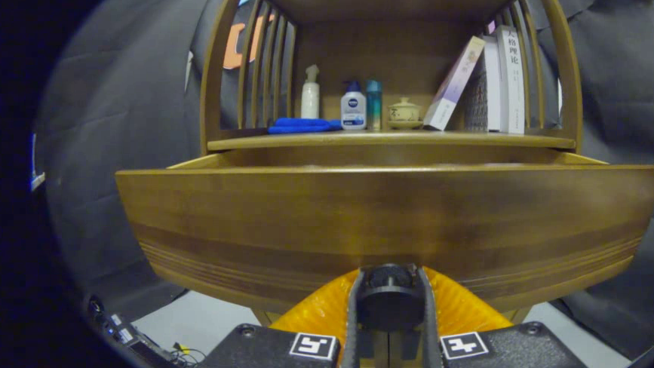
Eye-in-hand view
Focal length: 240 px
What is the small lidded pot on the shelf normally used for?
Holding food or drink

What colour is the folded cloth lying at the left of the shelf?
Blue

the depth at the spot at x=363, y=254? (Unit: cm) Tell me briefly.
13.9cm, roughly.

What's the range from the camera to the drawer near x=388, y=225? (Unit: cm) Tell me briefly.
Maybe 12.9cm.

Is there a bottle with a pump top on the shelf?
Yes, there is.

